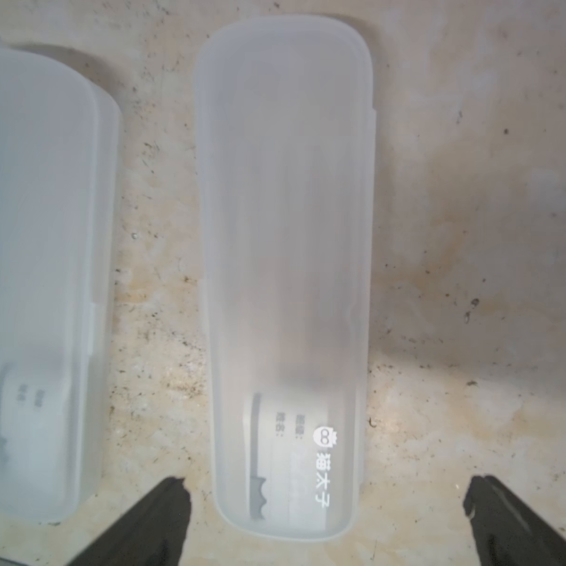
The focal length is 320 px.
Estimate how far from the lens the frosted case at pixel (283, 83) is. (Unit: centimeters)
13.8 centimeters.
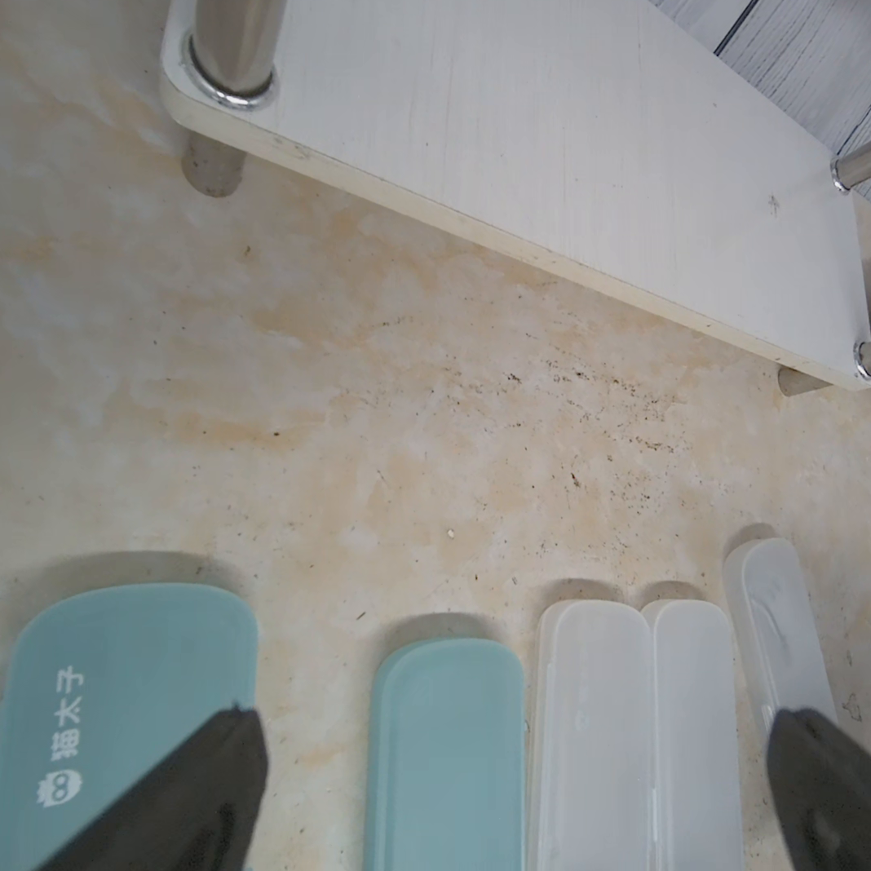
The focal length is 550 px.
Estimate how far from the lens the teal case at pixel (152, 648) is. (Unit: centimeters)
19.1 centimeters.
